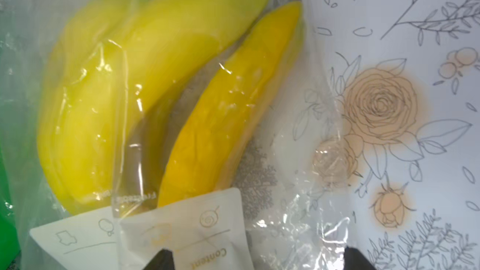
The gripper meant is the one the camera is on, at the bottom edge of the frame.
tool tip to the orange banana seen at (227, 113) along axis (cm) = 5.3
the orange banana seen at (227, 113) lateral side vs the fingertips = left
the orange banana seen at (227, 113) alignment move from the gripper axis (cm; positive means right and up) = [-1.5, 3.5]
